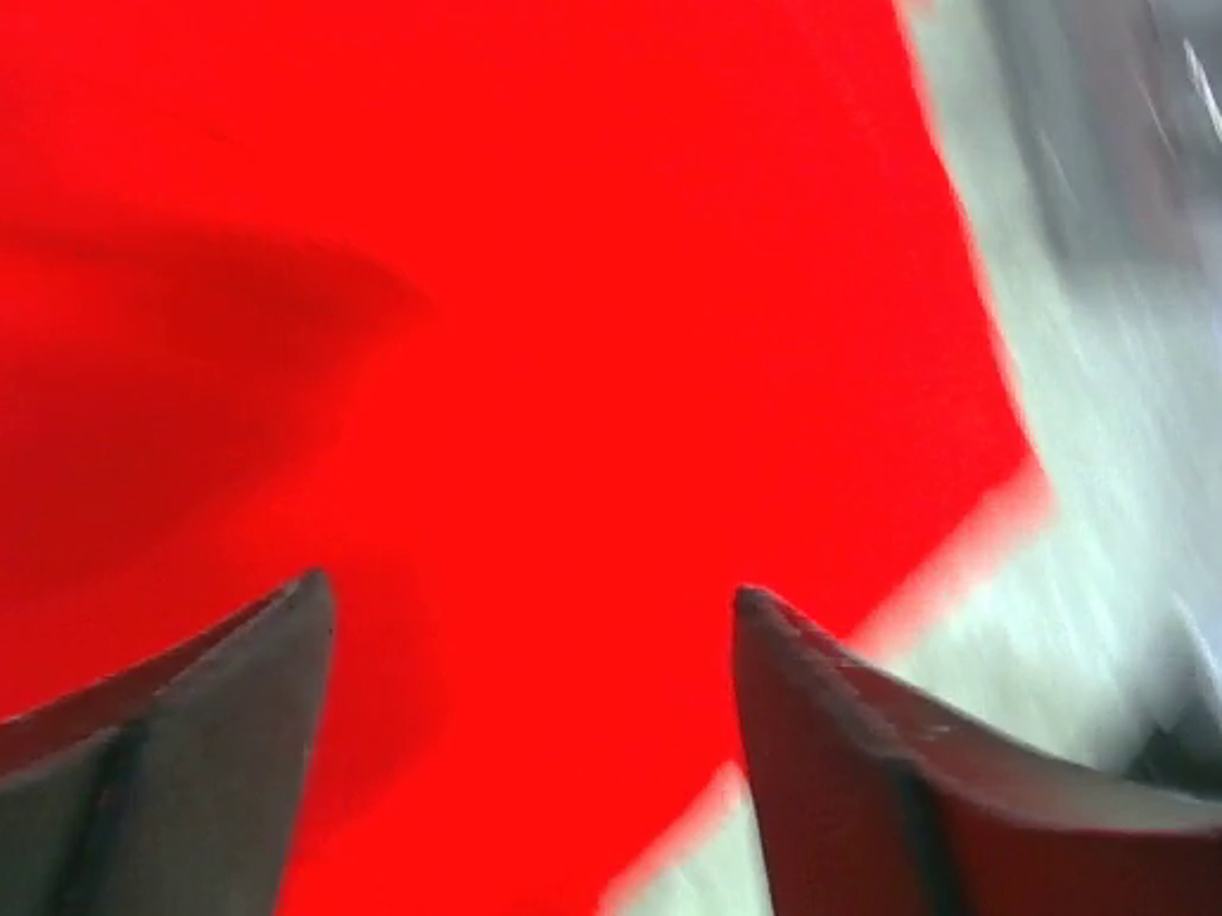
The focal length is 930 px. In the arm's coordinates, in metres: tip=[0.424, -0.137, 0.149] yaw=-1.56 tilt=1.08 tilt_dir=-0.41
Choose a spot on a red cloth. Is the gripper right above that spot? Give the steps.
Red cloth: pixel (499, 271)
Going straight down, the gripper lands at: (262, 572)
Gap right in the image ≈ 0.073 m
Gap up in the image ≈ 0.095 m
Image right, in the arm's axes = (cos(yaw), sin(yaw)) = (cos(-1.56), sin(-1.56)) = (0.011, -1.000)
Image up, in the arm's axes = (-sin(yaw), cos(yaw)) = (1.000, 0.011)
Move = gap right × image right + gap up × image up = 0.073 × (0.011, -1.000) + 0.095 × (1.000, 0.011) = (0.096, -0.072) m
Goal = tip + move = (0.424, -0.137) + (0.096, -0.072) = (0.520, -0.209) m
Distance to move = √(0.096² + (-0.072)²) = 0.120 m
Lined up (within 0.02 m)? 0.120 ≥ 0.02, so no
